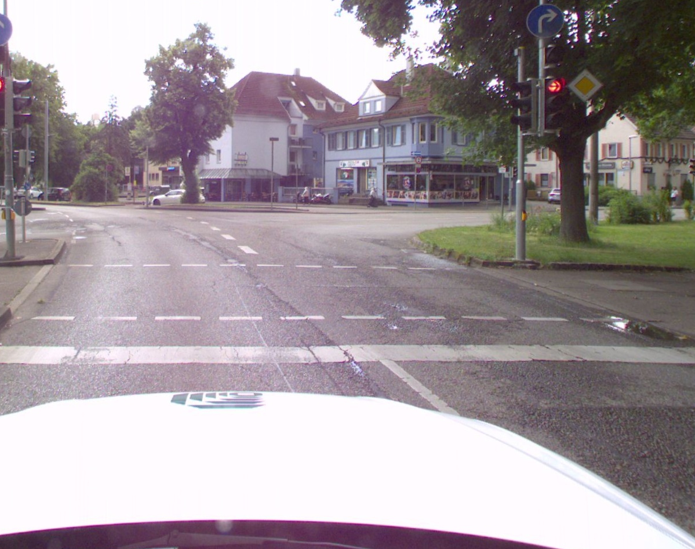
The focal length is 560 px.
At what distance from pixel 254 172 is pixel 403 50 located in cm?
4129

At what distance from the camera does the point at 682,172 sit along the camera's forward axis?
60.1 meters

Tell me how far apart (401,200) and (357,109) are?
441 inches

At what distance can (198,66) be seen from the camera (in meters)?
33.3

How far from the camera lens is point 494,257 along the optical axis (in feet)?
38.0

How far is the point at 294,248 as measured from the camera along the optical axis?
43.7ft

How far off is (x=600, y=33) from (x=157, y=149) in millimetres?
28318

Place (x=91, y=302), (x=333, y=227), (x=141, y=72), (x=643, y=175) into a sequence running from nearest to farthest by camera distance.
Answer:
(x=91, y=302), (x=333, y=227), (x=141, y=72), (x=643, y=175)

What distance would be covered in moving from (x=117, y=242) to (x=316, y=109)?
50.4m

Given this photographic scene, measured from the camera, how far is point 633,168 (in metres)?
53.3

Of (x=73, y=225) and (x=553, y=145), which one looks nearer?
(x=553, y=145)

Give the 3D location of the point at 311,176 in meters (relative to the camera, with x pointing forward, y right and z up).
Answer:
(61.01, -4.15, 10.37)

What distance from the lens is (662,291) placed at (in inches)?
380

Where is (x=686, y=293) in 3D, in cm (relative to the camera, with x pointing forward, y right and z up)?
(966, 464, -16)

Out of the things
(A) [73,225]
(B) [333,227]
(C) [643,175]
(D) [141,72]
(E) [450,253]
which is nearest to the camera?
(E) [450,253]

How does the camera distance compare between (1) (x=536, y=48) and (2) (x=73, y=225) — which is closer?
(1) (x=536, y=48)

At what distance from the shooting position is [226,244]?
13423 mm

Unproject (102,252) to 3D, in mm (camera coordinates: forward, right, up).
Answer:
(11414, -5289, 375)

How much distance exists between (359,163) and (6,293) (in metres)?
45.4

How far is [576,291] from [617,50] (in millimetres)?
7065

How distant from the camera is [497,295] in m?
8.64

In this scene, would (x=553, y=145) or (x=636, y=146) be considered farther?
(x=636, y=146)

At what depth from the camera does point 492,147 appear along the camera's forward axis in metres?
15.6
